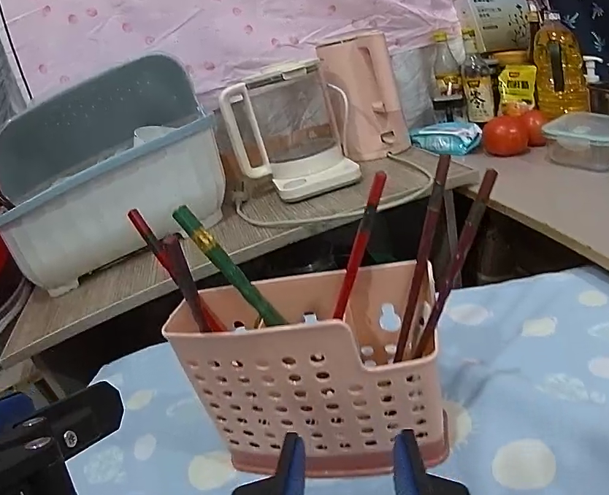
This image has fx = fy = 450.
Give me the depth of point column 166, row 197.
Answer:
27.1 in
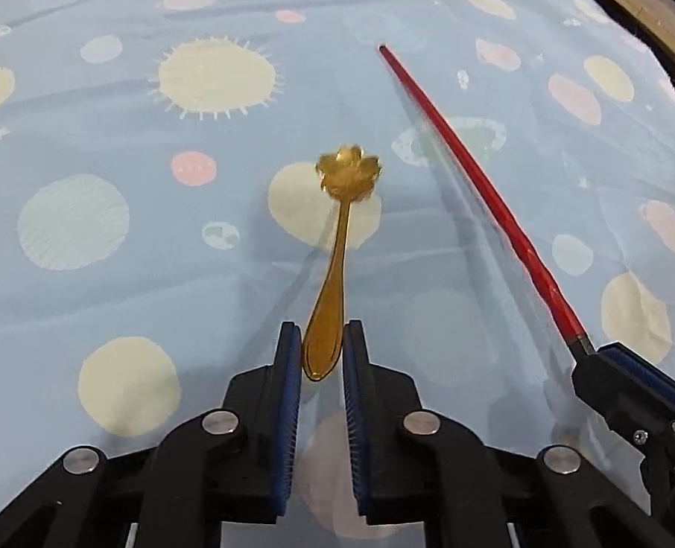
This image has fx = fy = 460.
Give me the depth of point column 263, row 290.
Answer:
6.6 in
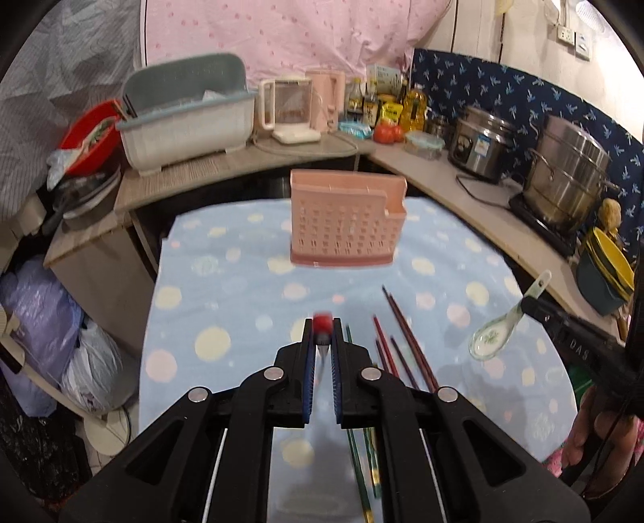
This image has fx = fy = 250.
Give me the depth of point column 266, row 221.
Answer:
20.1 in
